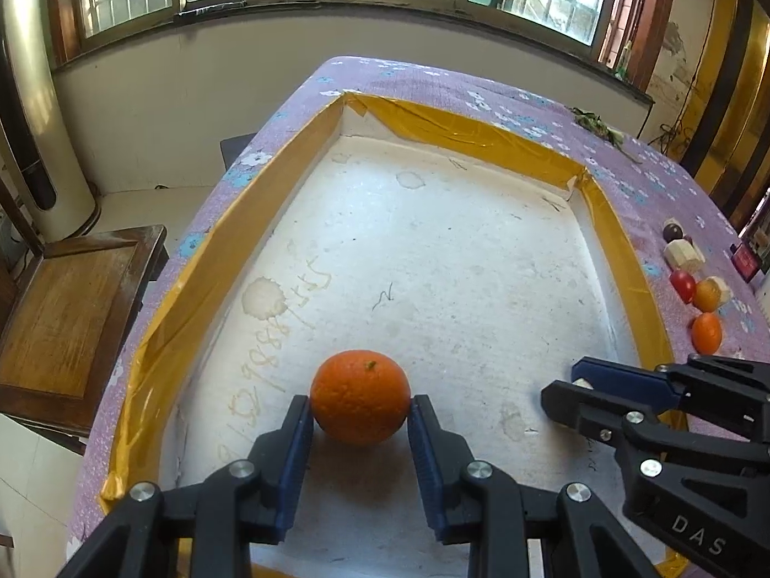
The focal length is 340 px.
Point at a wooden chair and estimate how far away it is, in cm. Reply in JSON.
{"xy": [66, 301], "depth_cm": 47.3}
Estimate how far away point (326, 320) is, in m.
0.16
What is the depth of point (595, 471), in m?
0.12
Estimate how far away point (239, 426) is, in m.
0.12
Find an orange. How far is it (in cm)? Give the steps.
Pixel: (361, 396)
Opposite edges: (311, 384), (409, 411)
Apparent size = sqrt((409 - 311)^2 + (411 - 384)^2) = 102 px
Physical size ≈ 3.4 cm
Distance from the camera = focal length * physical size / apparent size = 340 * 3.4 / 102 = 11.3 cm
